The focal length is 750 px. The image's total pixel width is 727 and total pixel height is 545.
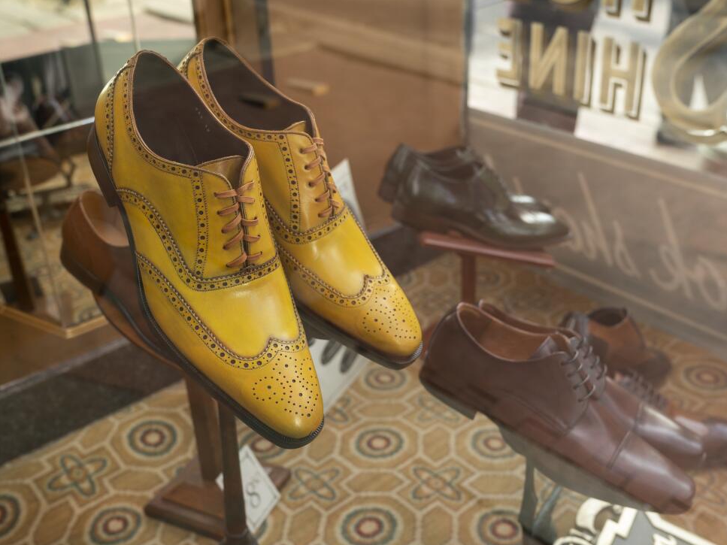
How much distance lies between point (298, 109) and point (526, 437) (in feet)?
1.59

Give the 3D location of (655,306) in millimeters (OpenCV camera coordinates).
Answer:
(635, 74, 1638)

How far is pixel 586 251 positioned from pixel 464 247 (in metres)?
0.54

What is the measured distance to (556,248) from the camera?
5.58 ft

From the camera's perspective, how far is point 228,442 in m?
0.93

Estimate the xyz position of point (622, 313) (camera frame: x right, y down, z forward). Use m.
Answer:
(0.45, 0.07, 1.30)

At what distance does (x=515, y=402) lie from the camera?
0.90 m

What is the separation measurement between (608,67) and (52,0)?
105 centimetres

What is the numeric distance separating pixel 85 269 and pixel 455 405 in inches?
19.6

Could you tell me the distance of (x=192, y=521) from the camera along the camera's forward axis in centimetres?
120

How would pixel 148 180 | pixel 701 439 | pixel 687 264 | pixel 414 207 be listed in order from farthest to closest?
pixel 687 264, pixel 414 207, pixel 701 439, pixel 148 180

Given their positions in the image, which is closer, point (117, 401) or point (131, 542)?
point (131, 542)

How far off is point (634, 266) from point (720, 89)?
404mm

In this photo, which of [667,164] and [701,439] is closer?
[701,439]

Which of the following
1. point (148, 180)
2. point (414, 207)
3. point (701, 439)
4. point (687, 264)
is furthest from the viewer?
point (687, 264)

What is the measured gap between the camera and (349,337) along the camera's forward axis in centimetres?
76

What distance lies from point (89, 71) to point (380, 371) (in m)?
0.74

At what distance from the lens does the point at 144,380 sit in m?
1.51

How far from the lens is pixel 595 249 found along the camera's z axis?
172 centimetres

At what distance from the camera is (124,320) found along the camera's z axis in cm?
89

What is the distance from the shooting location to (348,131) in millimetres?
1551

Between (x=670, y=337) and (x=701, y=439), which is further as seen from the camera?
(x=670, y=337)

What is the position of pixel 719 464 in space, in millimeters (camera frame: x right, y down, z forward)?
(501, 271, 1063)
